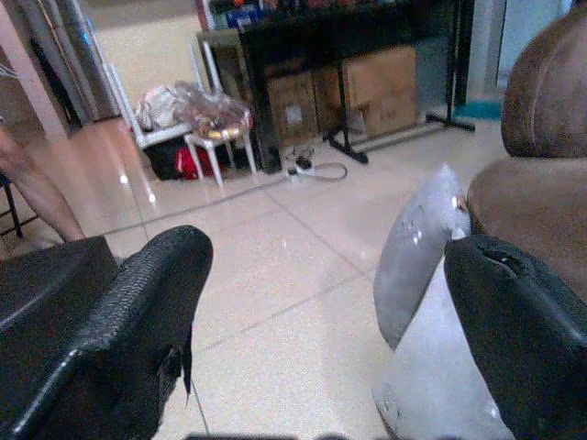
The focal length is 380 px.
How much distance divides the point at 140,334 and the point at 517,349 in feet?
0.225

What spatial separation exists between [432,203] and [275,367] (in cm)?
53.7

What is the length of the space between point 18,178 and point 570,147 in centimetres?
167.5

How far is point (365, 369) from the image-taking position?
0.869m

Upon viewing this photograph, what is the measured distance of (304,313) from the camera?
3.444ft

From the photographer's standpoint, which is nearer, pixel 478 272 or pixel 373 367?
pixel 478 272

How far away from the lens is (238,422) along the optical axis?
811 mm

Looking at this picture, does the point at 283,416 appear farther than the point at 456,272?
Yes

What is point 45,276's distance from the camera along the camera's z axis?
33.18 inches

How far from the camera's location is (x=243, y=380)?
0.897 metres

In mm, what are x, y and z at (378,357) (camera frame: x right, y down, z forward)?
(191, 326, 892)

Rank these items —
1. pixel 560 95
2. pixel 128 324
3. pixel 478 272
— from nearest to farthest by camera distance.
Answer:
1. pixel 128 324
2. pixel 478 272
3. pixel 560 95

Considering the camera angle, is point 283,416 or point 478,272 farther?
point 283,416

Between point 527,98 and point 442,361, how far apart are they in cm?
56.3

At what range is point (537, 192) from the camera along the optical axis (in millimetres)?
657

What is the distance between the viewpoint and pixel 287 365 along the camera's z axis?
0.915 m

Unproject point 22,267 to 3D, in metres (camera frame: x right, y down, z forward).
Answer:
(-0.657, 0.110, 0.882)

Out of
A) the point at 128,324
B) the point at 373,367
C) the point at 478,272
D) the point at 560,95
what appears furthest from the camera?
the point at 373,367

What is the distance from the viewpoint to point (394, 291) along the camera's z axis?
2.735 feet

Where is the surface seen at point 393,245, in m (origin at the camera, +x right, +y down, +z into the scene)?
(0.213, 0.054, 0.834)

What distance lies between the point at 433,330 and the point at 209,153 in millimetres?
1409

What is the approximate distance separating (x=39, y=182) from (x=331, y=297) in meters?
1.166

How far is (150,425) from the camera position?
0.224ft
